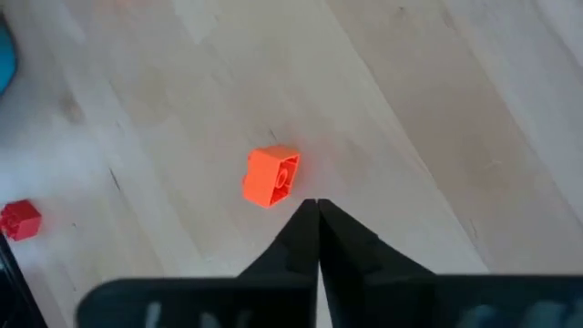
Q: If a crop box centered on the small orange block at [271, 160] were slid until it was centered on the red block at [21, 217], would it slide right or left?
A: left
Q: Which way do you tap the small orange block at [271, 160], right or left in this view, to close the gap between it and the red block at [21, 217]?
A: left
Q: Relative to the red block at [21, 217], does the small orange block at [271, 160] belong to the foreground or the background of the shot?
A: the foreground
